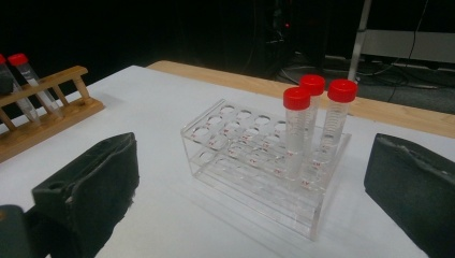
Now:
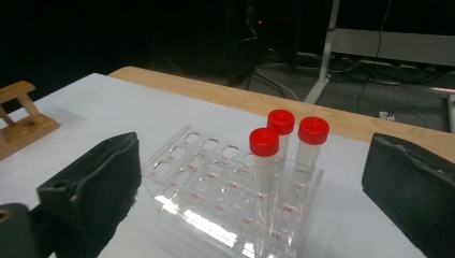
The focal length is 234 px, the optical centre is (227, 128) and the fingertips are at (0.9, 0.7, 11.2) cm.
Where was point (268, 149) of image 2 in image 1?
[300, 103]
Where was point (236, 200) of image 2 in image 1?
[268, 156]
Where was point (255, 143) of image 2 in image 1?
[289, 97]
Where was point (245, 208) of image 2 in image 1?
[276, 161]
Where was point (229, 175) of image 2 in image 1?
[261, 138]
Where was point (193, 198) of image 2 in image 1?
[230, 153]
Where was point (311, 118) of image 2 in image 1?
[340, 80]
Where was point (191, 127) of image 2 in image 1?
[226, 101]
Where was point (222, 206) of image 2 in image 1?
[256, 160]
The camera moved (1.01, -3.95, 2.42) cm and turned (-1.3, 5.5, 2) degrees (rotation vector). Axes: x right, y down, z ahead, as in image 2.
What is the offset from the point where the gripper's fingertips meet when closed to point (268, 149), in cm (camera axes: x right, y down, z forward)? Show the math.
Same point in image 1: (300, 103)
Lens distortion: small
Corrected for the turn = (300, 103) rotated by (1.3, -5.5, -2) degrees = (275, 96)
Parallax in y = 96 - 149 = -53 px
Pixels from centre = 96 - 128 = -32 px
Depth = (focal length · move down - pixels from centre · move ahead) / parallax = (234 · (-3.95) - (-32) · 2.42) / (-53) = (-924.3 - (-77.44)) / (-53) = -846.86 / (-53) = 16.0 cm
Right of the camera = (x - centre x) · depth / focal length = (268 - 227) · 16.0 / 234 = 2.8 cm
Down from the camera = (y - centre y) · depth / focal length = (149 - 128) · 16.0 / 234 = 1.4 cm
Offset = (right, down, depth) - fingertips = (2.8, 1.4, 16.0) - (0.9, 0.7, 11.2) = (1.9, 0.7, 4.8) cm
Between the fingers? no
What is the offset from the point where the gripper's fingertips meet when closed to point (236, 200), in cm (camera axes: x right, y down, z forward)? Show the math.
Same point in image 1: (268, 156)
Lens distortion: small
Corrected for the turn = (268, 156) rotated by (1.3, -5.5, -2) degrees = (246, 149)
Parallax in y = 149 - 200 = -51 px
Pixels from centre = 149 - 128 = 21 px
Depth = (focal length · move down - pixels from centre · move ahead) / parallax = (234 · (-3.95) - 21 · 2.42) / (-51) = (-924.3 - 50.82) / (-51) = -975.12 / (-51) = 19.1 cm
Right of the camera = (x - centre x) · depth / focal length = (236 - 227) · 19.1 / 234 = 0.7 cm
Down from the camera = (y - centre y) · depth / focal length = (200 - 128) · 19.1 / 234 = 5.9 cm
Offset = (right, down, depth) - fingertips = (0.7, 5.9, 19.1) - (0.9, 0.7, 11.2) = (-0.2, 5.2, 7.9) cm
Between the fingers? no
